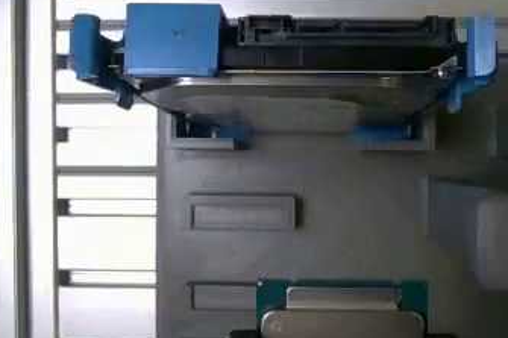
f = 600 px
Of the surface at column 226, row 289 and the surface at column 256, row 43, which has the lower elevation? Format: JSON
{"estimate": "surface at column 226, row 289"}
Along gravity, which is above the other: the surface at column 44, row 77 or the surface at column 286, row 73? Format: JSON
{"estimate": "surface at column 286, row 73"}
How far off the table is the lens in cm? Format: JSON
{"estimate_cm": 32.5}
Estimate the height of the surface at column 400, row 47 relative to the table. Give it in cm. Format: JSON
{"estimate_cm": 15.6}
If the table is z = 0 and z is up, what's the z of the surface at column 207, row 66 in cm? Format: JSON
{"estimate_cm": 16.3}
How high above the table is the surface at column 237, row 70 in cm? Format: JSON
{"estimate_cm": 15.6}
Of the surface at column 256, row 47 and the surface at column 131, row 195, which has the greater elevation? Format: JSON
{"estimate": "surface at column 256, row 47"}
